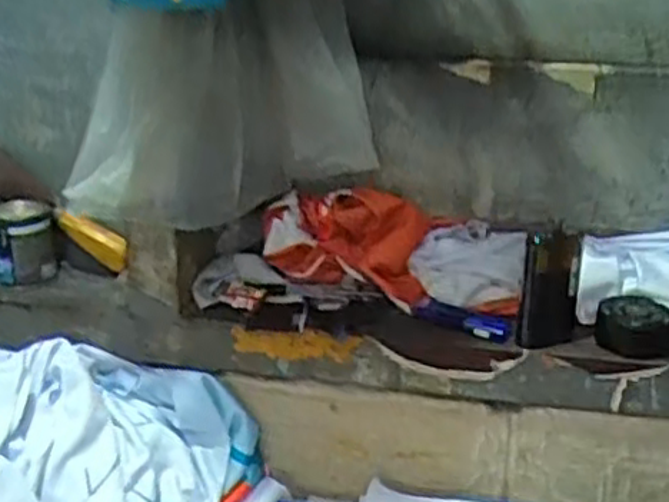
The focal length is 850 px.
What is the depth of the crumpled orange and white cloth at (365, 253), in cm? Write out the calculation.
Edge pixels: (263, 245), (426, 292)
True span ≈ 14.3 cm
Apparent span = √((426 − 263)² + (292 − 245)²) = 170 px
Distance from the camera = focal length × true span / apparent span = 850 × 14.3 / 170 = 71.5 cm
